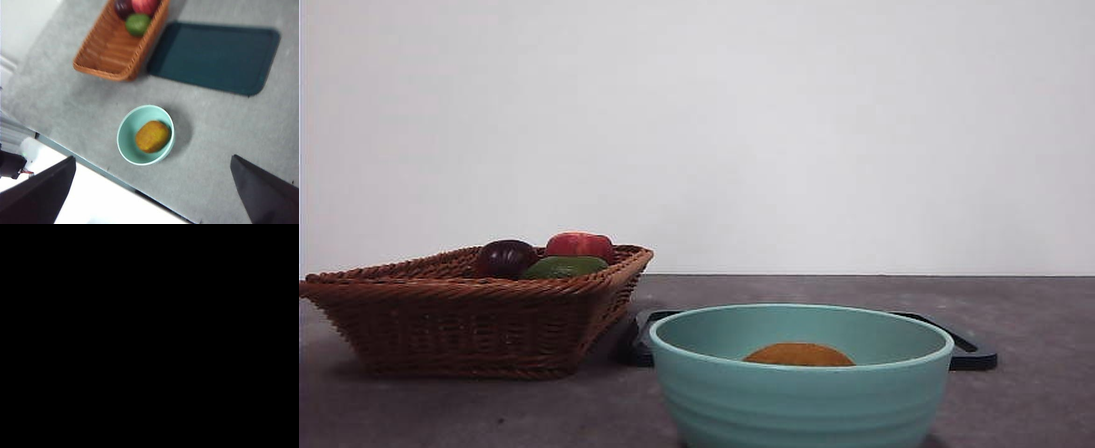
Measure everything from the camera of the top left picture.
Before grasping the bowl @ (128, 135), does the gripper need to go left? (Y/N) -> Y
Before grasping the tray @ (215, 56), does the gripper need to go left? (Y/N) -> N
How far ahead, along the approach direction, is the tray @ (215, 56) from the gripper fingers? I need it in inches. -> Close to 14.8 in.
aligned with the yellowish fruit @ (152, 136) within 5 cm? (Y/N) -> N
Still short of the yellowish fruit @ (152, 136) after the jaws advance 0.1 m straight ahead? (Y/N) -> Y
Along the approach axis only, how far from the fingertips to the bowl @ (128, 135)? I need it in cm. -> I'd say 29.3 cm.
